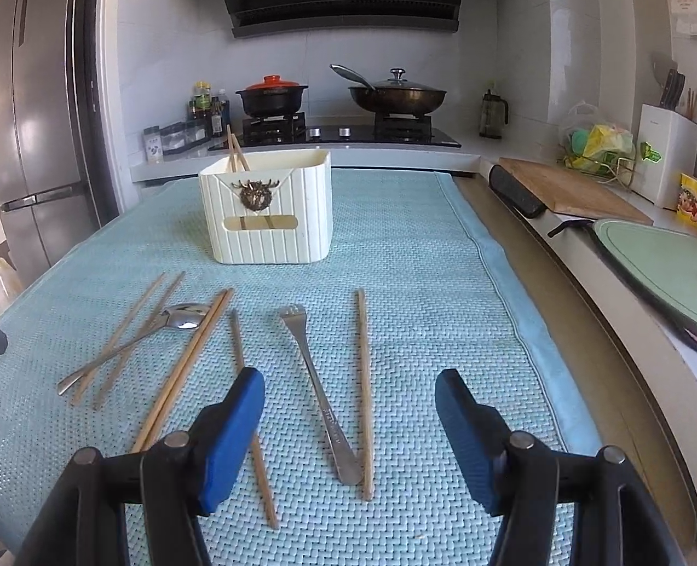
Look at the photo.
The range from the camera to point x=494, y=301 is 353mm.
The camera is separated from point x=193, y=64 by 1081mm.
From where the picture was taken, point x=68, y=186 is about 825mm away.
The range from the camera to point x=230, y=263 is 429mm.
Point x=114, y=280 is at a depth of 403mm.
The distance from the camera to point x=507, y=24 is 874mm.
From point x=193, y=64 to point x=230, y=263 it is 1208mm.
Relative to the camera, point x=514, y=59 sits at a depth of 894mm.
